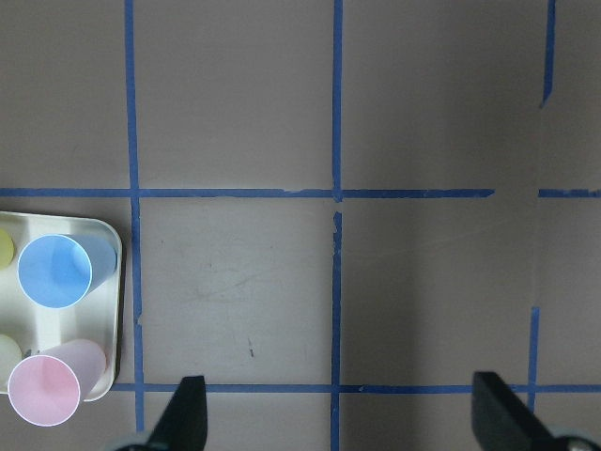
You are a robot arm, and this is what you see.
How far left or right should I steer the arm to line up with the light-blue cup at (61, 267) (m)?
0.291 meters left, roughly.
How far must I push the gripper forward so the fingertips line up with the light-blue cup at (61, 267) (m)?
Around 0.333 meters to go.
